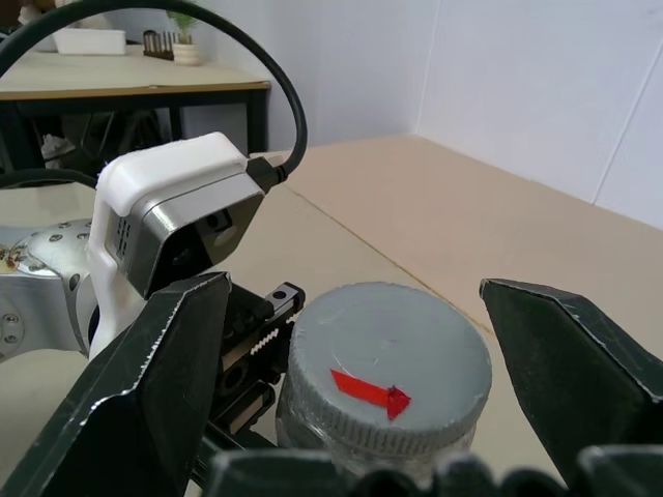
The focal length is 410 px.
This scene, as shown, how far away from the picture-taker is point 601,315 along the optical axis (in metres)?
0.071

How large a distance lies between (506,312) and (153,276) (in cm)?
10.0

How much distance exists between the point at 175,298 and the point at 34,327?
0.167 meters

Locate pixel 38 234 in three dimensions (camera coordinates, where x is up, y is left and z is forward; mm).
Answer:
(5, 136, 193)

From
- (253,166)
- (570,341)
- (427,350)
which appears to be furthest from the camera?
(253,166)

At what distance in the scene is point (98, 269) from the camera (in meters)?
0.138

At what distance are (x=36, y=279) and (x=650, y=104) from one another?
0.771m

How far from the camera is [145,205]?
0.114 metres

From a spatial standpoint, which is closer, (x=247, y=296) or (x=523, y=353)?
(x=523, y=353)

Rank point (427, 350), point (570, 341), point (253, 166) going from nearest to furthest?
point (570, 341) < point (427, 350) < point (253, 166)

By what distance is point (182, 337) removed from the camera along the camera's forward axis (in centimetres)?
7.0

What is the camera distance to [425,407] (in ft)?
0.292

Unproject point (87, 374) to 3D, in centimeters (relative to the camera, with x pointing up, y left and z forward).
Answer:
(-1.9, 3.5, 6.0)

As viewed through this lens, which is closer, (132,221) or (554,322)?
(554,322)

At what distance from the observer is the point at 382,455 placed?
0.080m

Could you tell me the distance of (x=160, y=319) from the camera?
6.9cm

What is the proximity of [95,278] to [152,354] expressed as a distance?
9.5cm

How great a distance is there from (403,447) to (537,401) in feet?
0.091

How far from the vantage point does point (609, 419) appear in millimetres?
62

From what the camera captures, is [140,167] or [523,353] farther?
[140,167]

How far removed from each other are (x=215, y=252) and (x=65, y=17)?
0.092 m

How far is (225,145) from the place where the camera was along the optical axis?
133 mm

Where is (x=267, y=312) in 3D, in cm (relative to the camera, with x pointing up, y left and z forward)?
(-2.7, 2.3, 16.9)
